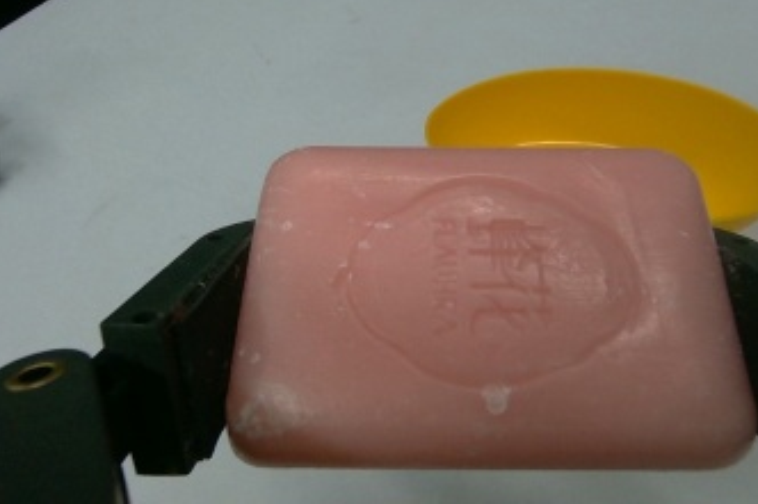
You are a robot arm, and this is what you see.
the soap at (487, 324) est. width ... 0.049 meters
